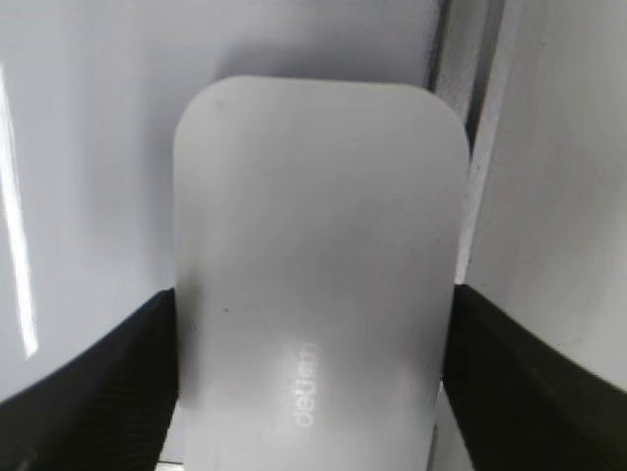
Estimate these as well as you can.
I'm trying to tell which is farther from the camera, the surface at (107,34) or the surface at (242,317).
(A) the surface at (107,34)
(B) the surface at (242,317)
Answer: (A)
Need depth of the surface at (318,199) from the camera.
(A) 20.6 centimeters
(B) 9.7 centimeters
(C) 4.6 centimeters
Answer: (B)
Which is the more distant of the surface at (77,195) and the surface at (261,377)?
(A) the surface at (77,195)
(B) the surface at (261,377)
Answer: (A)
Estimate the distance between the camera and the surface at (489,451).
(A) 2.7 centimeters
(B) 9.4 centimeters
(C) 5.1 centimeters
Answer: (B)
